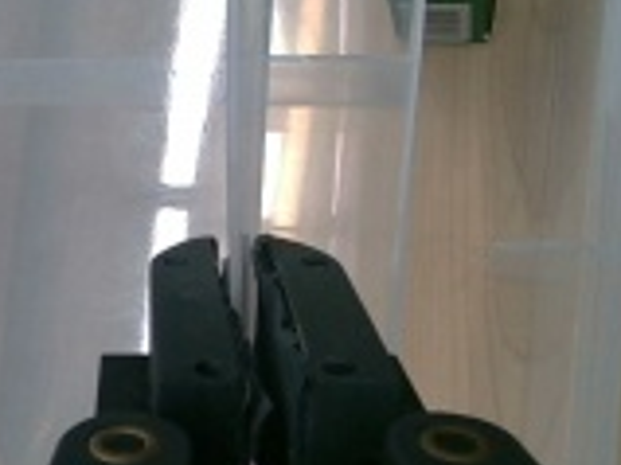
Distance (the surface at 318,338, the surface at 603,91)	0.117 m
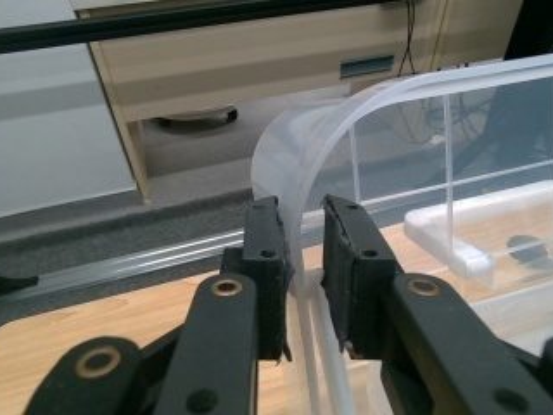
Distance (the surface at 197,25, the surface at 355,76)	0.738 m
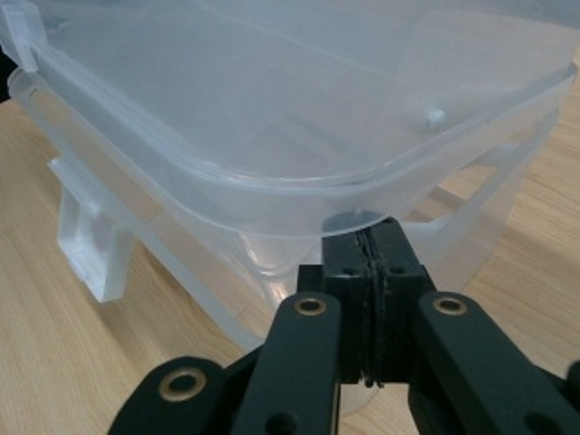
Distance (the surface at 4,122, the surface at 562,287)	0.567 m
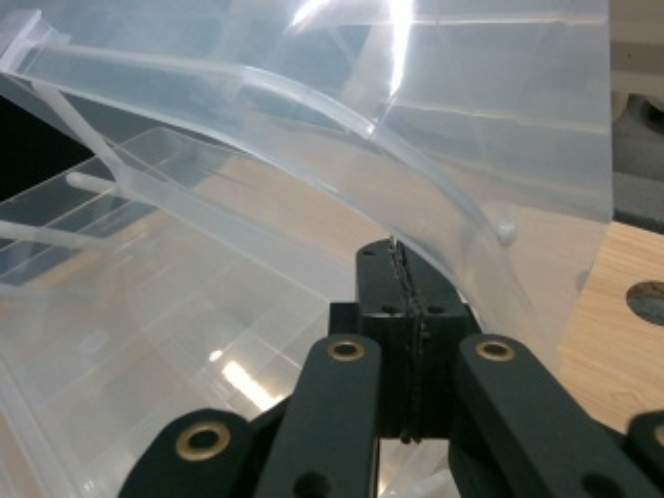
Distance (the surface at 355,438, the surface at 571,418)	0.028 m
